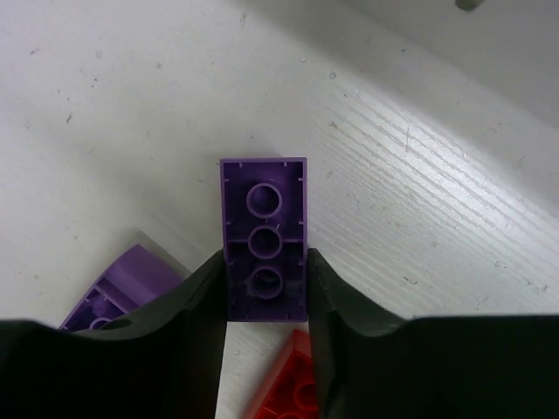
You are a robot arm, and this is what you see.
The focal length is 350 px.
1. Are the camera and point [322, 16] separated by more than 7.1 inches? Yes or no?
no
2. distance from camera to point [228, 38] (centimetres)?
14.3 centimetres
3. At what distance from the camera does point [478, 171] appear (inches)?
5.7 inches
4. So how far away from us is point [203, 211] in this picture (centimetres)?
15.4 centimetres
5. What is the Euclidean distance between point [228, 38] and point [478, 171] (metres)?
0.119 metres
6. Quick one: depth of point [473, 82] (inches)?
5.5 inches
